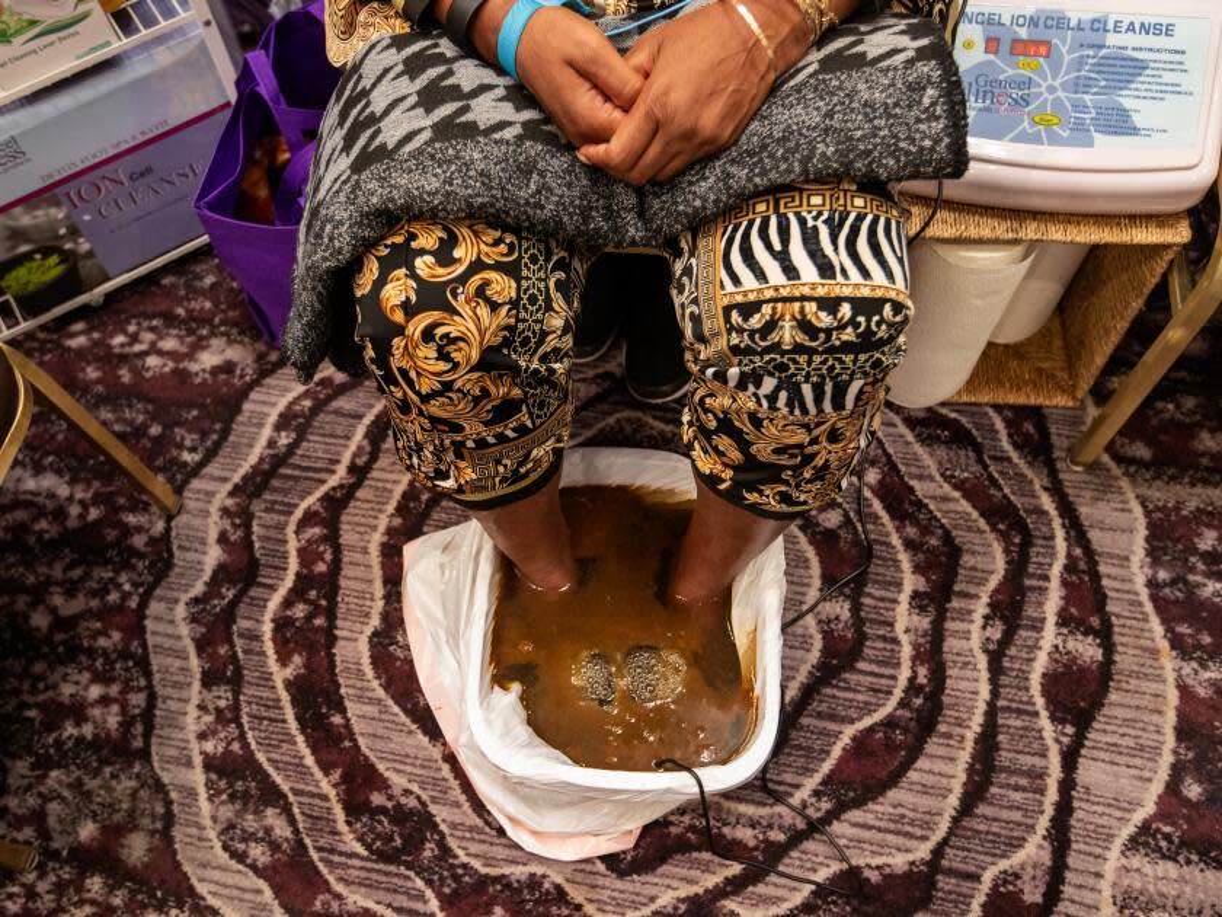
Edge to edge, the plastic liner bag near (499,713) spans 44 centimeters.
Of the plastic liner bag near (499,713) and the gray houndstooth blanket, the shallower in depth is the gray houndstooth blanket.
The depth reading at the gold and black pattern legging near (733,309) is 108 centimeters.
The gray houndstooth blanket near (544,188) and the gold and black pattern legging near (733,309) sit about 20 centimeters from each other.
